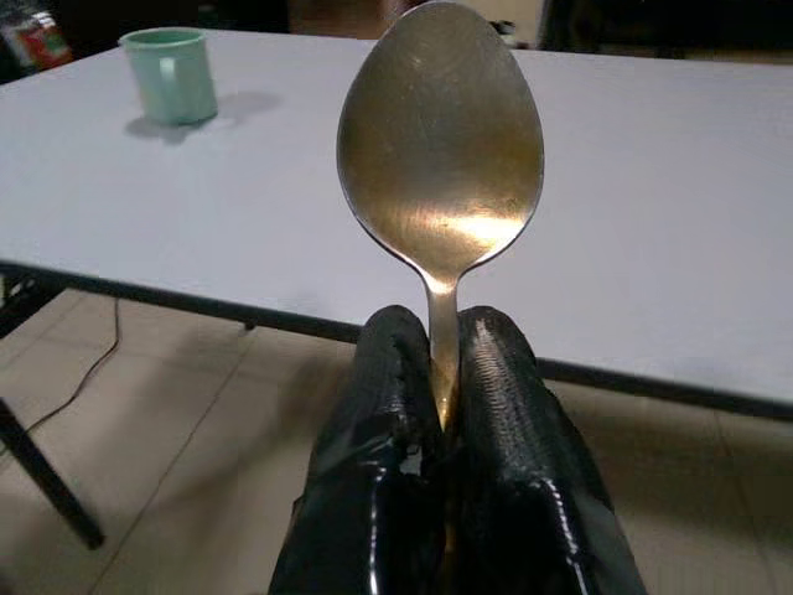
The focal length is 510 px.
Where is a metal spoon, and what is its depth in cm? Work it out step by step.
Position in the image: (440, 149)
Edge pixels: (381, 243), (542, 175)
Span in pixels = √((542 - 381)² + (243 - 175)²) = 175 px
True span ≈ 3.9 cm
Distance from the camera = focal length · true span / span in pixels = 510 · 3.9 / 175 = 11.4 cm
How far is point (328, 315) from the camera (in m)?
0.268
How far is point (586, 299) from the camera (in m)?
0.283
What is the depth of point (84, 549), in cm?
82.4
